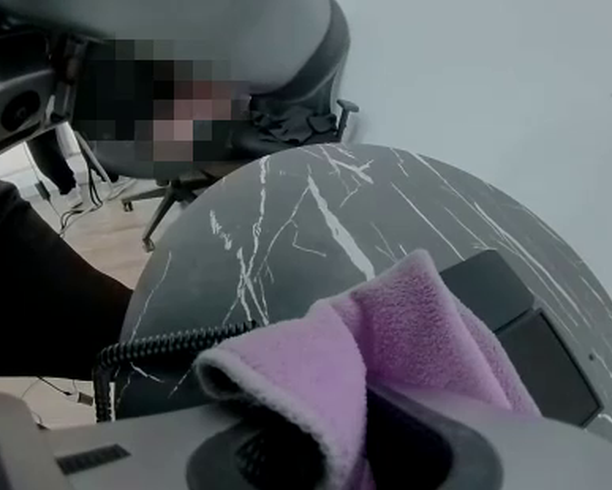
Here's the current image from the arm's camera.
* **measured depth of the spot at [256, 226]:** 10 inches.
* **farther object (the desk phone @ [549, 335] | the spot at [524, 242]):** The spot at [524, 242].
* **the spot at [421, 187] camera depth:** 15 inches.
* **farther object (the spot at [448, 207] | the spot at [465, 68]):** The spot at [465, 68].
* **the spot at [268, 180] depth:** 13 inches.
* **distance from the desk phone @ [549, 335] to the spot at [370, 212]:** 10 inches.
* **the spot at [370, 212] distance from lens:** 12 inches.
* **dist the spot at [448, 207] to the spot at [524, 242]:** 7 inches.
